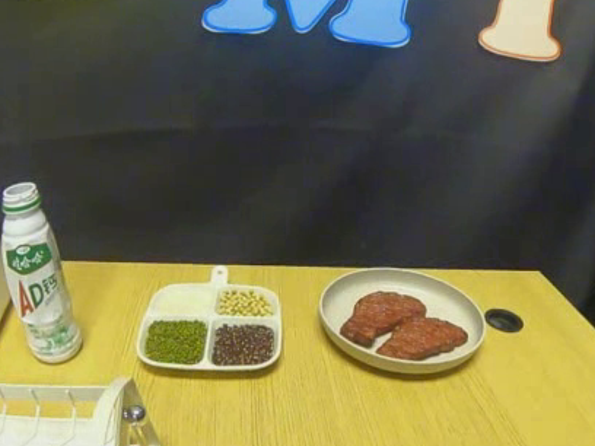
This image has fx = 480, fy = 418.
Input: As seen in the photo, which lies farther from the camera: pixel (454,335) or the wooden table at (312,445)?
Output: pixel (454,335)
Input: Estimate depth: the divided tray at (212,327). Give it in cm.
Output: 50.2
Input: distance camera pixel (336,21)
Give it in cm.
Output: 72.8
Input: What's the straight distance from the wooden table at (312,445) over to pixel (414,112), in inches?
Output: 25.3
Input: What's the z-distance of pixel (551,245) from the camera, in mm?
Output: 884
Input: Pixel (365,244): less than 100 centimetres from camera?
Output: yes
